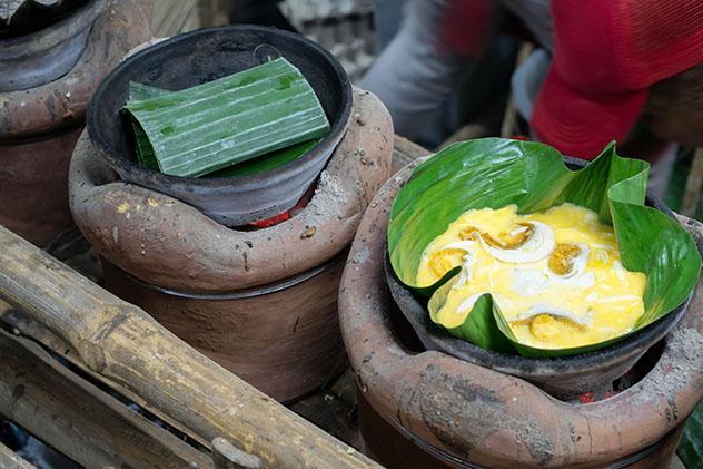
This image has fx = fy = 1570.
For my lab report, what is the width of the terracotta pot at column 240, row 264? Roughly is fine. approx. 214mm
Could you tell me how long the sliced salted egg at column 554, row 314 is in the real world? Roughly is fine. approx. 43mm
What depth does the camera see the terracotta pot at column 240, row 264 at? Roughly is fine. approx. 1054mm
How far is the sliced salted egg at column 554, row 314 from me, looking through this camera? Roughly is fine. approx. 955mm
